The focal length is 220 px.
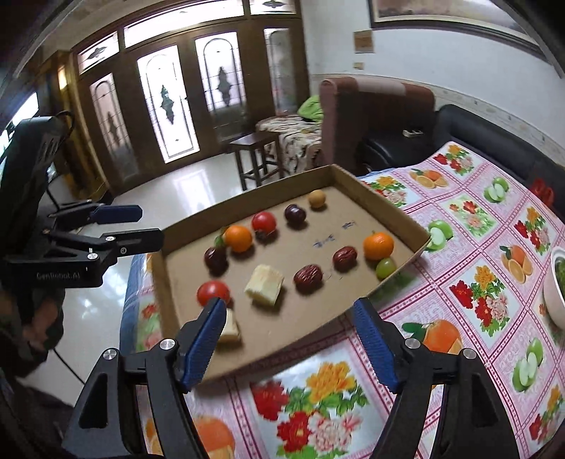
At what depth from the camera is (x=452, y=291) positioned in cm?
19.7

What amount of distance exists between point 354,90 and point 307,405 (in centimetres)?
135.6

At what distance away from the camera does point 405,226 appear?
247 millimetres

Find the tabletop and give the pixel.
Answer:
(487,282)

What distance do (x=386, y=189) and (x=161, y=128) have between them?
2.951 metres

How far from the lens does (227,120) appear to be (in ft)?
8.307

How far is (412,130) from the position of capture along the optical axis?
4.107ft

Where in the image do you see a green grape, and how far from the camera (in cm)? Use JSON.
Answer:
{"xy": [385, 267], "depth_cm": 21.3}

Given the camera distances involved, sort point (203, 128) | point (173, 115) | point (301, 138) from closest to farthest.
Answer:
1. point (301, 138)
2. point (173, 115)
3. point (203, 128)

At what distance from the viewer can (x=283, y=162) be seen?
1.936 meters

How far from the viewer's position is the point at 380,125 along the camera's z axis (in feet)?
3.884

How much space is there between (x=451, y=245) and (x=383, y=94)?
1.278 metres

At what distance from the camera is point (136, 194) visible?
2.243 metres

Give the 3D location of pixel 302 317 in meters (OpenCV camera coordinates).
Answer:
(0.015, 0.074, 0.199)

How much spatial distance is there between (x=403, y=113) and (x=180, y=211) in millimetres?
2001

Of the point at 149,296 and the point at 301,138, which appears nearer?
the point at 149,296

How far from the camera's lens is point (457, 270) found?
8.44 inches

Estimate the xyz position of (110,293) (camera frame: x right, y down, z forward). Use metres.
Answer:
(-1.273, 0.384, 1.140)

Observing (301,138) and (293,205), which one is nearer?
(293,205)
